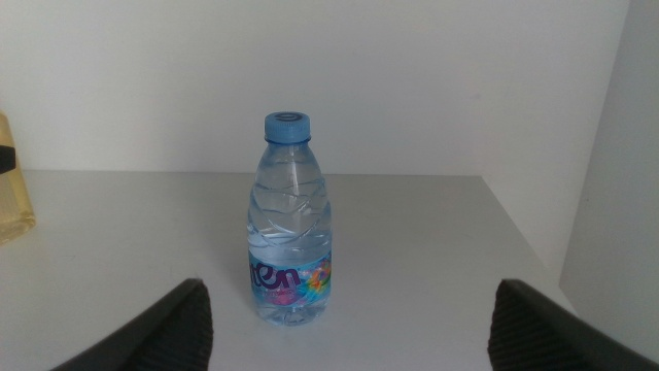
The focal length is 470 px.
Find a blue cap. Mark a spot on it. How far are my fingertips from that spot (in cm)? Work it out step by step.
Where the fingertips would meet: at (355, 309), depth ≈ 11.9 cm
Blue cap: at (286, 124), depth ≈ 31.8 cm
Forward = object depth - fingertip depth = 31.8 - 11.9 = 19.9 cm
Right of the fingertips ≈ -3.6 cm
Down from the fingertips ≈ -7.3 cm
Distance = √(forward² + right² + down²) = √(19.9² + (-3.6)² + (-7.3)²) = 21.5 cm
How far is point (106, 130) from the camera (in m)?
0.637
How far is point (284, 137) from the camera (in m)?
0.321
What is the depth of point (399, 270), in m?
0.450
